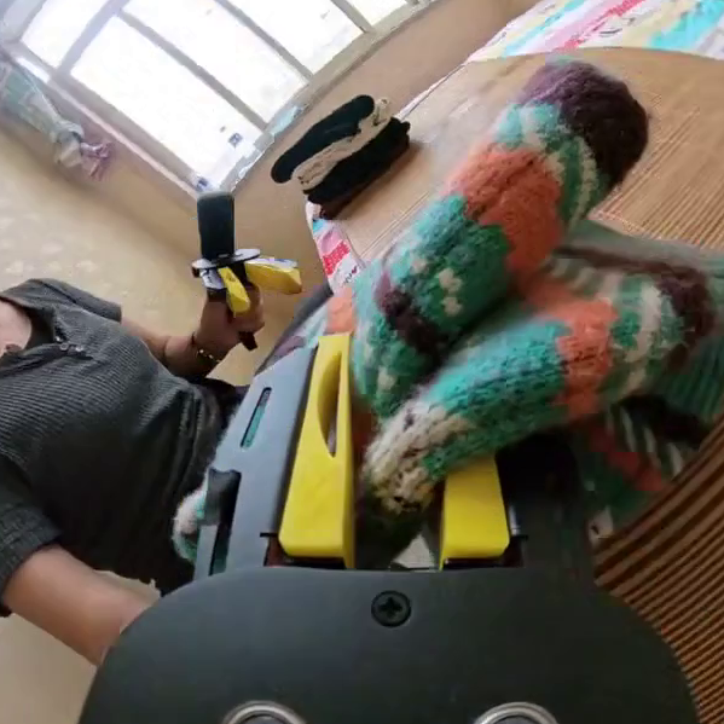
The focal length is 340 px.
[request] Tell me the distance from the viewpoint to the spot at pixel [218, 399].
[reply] 472 millimetres
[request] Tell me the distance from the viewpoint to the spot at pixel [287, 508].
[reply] 69 millimetres
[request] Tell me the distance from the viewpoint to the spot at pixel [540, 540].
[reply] 57 millimetres
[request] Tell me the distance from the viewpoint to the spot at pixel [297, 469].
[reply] 76 millimetres
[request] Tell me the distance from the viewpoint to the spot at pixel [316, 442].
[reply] 81 millimetres
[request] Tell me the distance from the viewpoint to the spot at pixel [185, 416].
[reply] 396 millimetres
